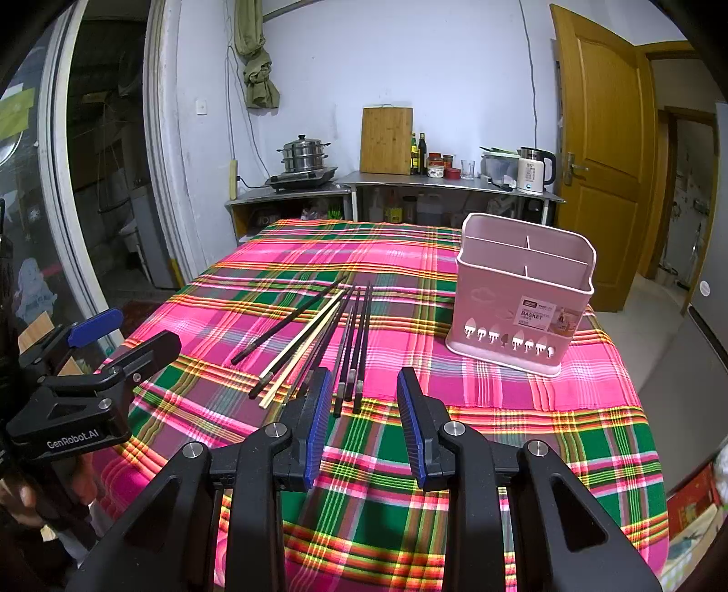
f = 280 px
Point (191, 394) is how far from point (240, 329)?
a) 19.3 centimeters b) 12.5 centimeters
b) 12.5 centimeters
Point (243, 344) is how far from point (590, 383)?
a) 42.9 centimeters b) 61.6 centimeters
a) 42.9 centimeters
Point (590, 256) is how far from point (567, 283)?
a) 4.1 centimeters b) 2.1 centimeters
a) 4.1 centimeters
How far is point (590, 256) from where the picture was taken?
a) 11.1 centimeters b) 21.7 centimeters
b) 21.7 centimeters
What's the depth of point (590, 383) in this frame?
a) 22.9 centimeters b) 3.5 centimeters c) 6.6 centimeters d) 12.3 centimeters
a) 22.9 centimeters
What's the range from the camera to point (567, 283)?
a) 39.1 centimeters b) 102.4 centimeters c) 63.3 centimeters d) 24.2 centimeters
d) 24.2 centimeters
